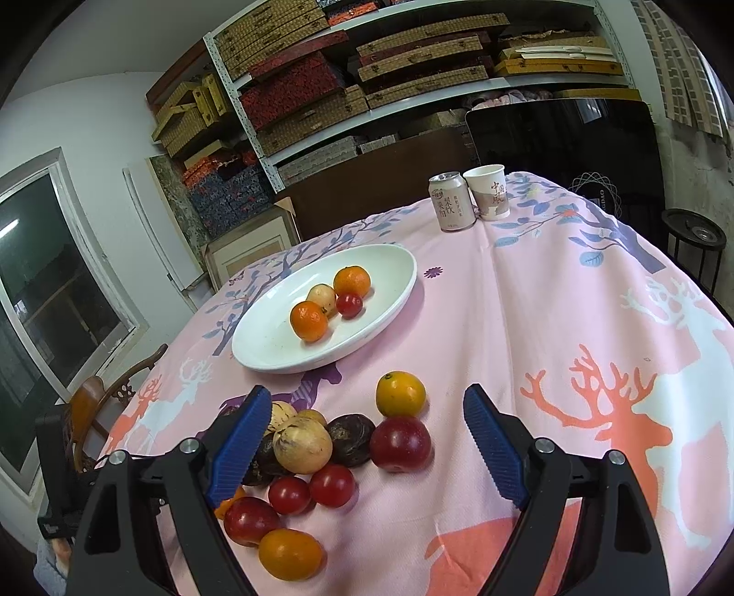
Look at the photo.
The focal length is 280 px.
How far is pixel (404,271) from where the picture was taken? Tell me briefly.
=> Around 34.2 centimeters.
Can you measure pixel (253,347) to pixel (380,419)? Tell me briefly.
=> Around 20.8 centimeters.
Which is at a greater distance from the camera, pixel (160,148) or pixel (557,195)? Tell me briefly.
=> Farther: pixel (160,148)
